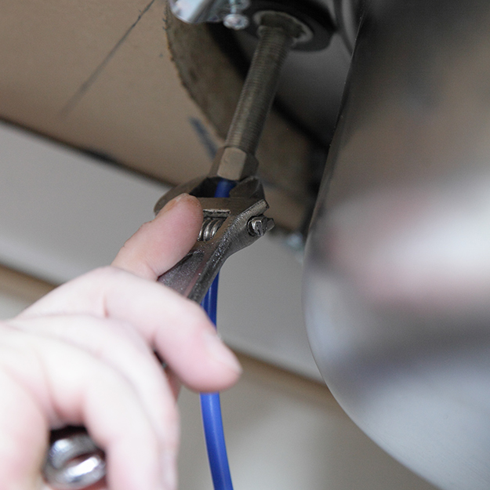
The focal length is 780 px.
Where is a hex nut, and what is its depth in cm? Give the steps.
Location: (234, 164)
Opposite edges: (213, 163), (257, 165)
Apparent span = sqrt((257 - 213)**2 + (165 - 163)**2) = 44 px
True span ~ 1.7 cm
Depth = focal length * true span / apparent span = 780 * 1.7 / 44 = 30.1 cm
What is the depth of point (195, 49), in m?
0.34
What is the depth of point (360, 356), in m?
0.24
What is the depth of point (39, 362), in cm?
21.7
